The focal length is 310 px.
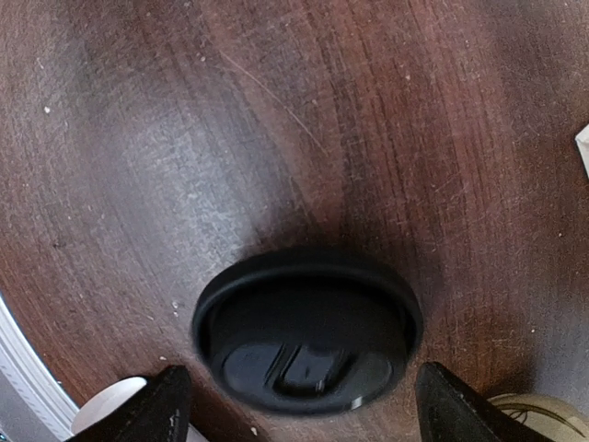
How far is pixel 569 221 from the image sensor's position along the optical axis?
107 millimetres

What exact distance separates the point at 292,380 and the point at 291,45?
11.8cm

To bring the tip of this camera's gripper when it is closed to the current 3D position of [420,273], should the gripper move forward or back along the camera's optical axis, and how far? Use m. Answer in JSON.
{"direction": "forward", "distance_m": 0.030}

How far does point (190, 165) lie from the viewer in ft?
0.389

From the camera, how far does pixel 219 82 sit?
0.352ft

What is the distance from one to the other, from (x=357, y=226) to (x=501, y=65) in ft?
0.285

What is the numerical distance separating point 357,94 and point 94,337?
0.664ft

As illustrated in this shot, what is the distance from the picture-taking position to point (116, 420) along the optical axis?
57mm

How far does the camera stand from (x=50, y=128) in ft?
0.394

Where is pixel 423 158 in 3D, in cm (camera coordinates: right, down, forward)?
(4.6, -2.2, 10.8)

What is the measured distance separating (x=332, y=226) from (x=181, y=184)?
0.063 meters

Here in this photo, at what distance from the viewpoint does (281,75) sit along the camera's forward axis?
0.104 m

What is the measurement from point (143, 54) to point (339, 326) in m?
0.128

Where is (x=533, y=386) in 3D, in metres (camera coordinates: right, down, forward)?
(0.147, 0.105, 0.138)

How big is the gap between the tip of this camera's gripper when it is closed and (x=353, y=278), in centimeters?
4.0

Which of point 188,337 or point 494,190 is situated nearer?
point 494,190

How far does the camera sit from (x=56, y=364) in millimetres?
183

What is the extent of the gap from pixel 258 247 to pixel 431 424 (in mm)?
93

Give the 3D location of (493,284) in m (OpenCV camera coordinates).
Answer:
(0.088, 0.030, 0.120)

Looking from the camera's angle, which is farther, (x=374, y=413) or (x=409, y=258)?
(x=374, y=413)

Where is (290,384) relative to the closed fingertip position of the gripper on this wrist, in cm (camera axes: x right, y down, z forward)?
(-0.5, 0.3, 0.7)

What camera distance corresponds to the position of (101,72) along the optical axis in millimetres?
109

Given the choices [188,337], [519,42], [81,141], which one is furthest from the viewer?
[188,337]

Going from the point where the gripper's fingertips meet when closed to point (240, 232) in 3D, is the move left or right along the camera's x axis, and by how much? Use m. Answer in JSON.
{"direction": "left", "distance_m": 0.025}

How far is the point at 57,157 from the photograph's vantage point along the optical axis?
0.125 meters

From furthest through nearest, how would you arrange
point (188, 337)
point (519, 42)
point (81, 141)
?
point (188, 337)
point (81, 141)
point (519, 42)

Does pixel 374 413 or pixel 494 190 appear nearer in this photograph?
pixel 494 190
